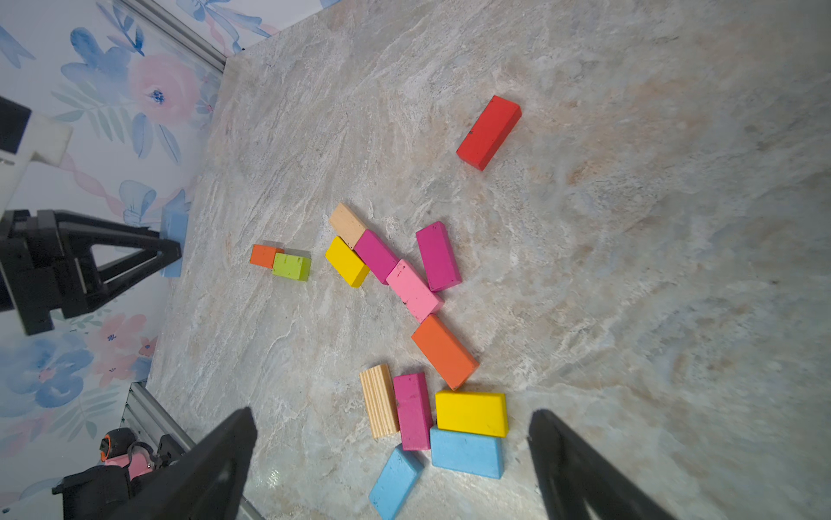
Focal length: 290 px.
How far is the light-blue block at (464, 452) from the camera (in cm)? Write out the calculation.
True span ≈ 6.0 cm
Edge pixels: (431, 447), (502, 459)
Apparent span = sqrt((502 - 431)^2 + (459 - 447)^2) = 72 px
Distance from the camera = focal length * true span / apparent span = 290 * 6.0 / 72 = 24.2 cm
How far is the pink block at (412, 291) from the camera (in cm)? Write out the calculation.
True span ≈ 6.1 cm
Edge pixels: (393, 269), (432, 313)
Apparent span = sqrt((432 - 393)^2 + (313 - 269)^2) = 59 px
Distance from the camera = focal length * true span / apparent span = 290 * 6.1 / 59 = 30.0 cm
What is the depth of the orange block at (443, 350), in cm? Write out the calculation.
True span ≈ 3.3 cm
Edge pixels: (430, 362), (457, 339)
Apparent span = sqrt((457 - 430)^2 + (362 - 339)^2) = 35 px
Distance from the camera = focal length * true span / apparent span = 290 * 3.3 / 35 = 27.3 cm
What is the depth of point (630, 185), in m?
0.23
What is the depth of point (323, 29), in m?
0.49
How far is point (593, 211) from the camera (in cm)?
24.1
